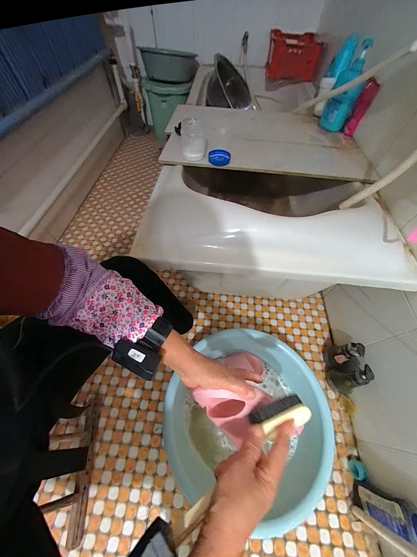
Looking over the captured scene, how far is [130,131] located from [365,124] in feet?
4.798

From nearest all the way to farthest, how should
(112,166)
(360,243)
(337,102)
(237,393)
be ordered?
(237,393), (360,243), (337,102), (112,166)

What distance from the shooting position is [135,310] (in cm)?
31.5

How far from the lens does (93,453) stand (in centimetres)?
59.7

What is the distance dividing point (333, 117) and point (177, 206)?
660 millimetres

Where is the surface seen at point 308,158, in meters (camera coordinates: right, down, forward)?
(0.357, -0.429, 0.724)

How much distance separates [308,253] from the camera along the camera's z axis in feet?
1.457

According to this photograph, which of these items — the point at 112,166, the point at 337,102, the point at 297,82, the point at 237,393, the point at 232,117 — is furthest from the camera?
the point at 112,166

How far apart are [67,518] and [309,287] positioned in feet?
3.026

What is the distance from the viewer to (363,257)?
1.448 feet

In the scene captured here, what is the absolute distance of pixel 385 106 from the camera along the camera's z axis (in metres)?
0.591

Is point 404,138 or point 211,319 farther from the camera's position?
point 211,319

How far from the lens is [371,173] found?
1.971 ft

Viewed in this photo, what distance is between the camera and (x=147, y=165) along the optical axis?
4.690 feet

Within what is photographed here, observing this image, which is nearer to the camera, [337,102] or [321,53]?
[337,102]

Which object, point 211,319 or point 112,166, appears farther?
point 112,166

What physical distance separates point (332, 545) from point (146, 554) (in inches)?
25.78

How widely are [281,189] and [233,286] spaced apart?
63.6 centimetres

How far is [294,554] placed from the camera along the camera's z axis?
510 mm

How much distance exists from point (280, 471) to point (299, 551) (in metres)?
0.545

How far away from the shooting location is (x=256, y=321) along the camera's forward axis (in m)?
0.840

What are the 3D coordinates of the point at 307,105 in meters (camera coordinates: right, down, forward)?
(0.402, -0.701, 0.818)

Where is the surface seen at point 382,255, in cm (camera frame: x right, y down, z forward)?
(38.1, -5.0, 44.3)
